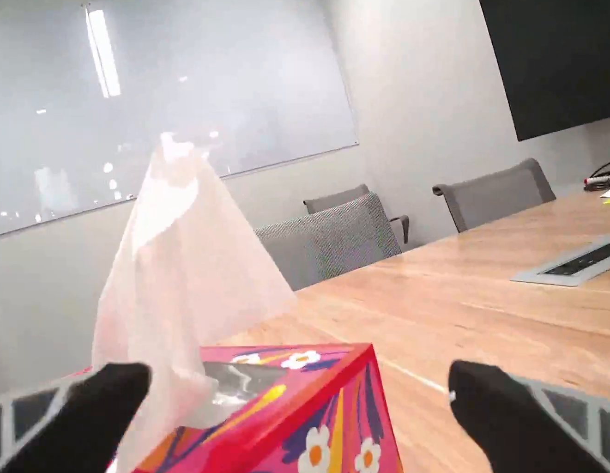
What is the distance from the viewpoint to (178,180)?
149 mm

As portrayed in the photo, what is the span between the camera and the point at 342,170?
2966mm

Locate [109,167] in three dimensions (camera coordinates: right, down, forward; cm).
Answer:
(-112.3, -40.0, 253.2)

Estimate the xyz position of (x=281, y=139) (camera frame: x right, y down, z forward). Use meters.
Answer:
(-0.143, -0.619, 2.845)

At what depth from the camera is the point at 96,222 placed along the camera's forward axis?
2506 millimetres

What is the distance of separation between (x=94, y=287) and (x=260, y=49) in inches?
69.48

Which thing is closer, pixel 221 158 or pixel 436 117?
pixel 436 117

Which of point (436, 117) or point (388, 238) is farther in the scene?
point (436, 117)

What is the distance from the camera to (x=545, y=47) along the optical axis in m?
1.41

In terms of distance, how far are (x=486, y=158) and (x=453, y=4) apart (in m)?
0.69

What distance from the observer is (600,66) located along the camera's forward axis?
124.4 cm

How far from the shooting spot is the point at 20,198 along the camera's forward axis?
2382 millimetres

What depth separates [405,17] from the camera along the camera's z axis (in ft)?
7.32

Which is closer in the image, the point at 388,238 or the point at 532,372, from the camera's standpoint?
the point at 532,372

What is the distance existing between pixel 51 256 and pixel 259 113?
149.1cm

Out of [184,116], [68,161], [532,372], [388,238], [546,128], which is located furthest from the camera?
[184,116]

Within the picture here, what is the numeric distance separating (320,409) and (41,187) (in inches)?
106.67

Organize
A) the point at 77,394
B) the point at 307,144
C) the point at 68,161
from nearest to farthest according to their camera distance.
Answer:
the point at 77,394 → the point at 68,161 → the point at 307,144

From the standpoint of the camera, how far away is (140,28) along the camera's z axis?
2.60 m

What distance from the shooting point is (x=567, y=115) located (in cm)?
141.0

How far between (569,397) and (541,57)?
166.7 centimetres

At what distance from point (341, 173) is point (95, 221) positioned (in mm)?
1544

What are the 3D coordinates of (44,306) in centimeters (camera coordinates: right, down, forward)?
(-146.6, 39.1, 241.0)
